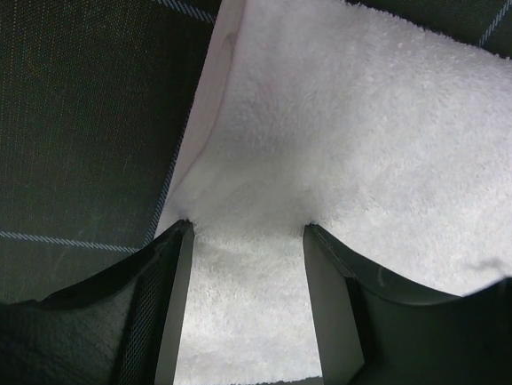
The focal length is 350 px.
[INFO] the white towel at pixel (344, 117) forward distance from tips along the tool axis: 2.2cm
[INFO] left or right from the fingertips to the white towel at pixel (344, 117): Right
